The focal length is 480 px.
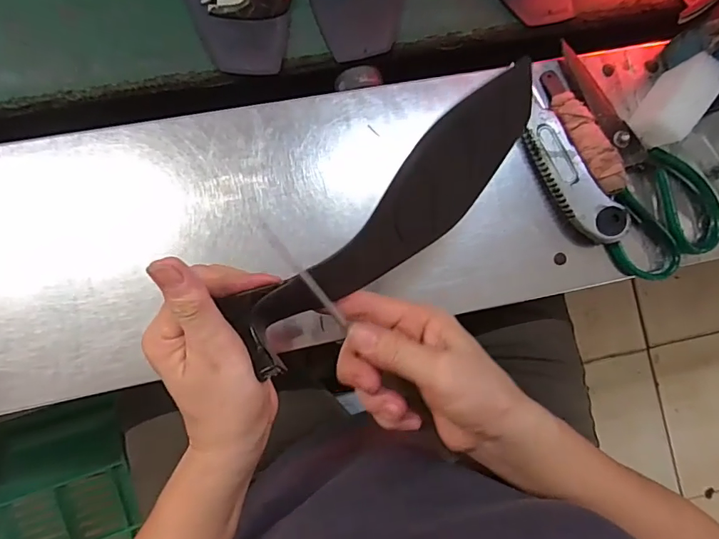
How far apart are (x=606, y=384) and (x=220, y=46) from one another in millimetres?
1198

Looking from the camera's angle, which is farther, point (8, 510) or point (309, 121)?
point (8, 510)

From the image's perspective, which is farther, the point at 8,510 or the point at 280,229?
the point at 8,510

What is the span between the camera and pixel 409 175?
25.7 centimetres

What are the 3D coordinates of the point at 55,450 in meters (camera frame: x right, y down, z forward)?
(-0.357, 0.214, 0.585)

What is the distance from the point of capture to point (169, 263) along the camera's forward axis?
23.4cm

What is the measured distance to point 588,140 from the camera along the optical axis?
37.5 centimetres

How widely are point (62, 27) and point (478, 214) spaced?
0.37 metres

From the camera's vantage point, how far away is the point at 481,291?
0.39m

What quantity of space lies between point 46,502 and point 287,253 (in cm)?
46.0

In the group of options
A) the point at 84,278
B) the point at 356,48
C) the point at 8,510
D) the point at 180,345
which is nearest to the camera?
the point at 180,345

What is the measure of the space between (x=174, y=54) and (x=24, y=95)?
4.69 inches

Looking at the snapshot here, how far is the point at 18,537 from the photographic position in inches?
22.39

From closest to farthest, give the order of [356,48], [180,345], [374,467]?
[180,345], [374,467], [356,48]

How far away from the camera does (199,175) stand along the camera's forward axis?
37.8 cm

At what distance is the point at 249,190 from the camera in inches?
14.92

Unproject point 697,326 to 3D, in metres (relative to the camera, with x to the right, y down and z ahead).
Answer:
(0.922, 0.154, 1.237)

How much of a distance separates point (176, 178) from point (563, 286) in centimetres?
33.2

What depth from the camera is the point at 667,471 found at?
1.19 metres

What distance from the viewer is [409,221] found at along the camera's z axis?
280 mm

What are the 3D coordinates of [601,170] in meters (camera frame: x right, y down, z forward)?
(0.194, -0.080, 0.369)

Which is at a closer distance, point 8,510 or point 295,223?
point 295,223

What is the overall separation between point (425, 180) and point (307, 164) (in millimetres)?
143
